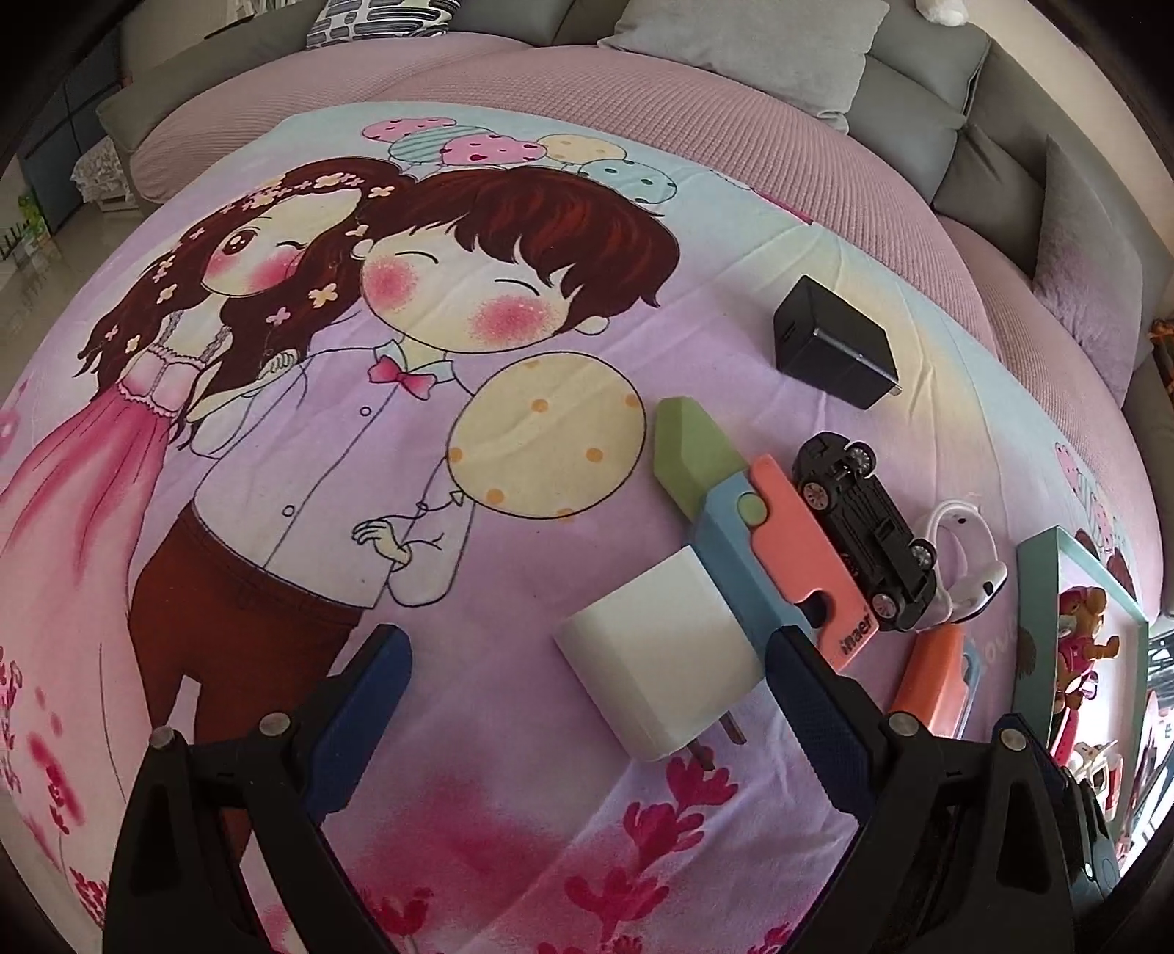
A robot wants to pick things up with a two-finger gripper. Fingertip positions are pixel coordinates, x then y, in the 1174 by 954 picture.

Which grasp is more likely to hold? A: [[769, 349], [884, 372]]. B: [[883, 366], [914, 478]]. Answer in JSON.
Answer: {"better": "A", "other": "slips"}

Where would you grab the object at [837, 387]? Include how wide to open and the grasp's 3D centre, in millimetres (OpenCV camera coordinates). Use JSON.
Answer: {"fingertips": [[749, 313], [900, 401]], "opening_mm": 86, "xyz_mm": [111, -66, 172]}

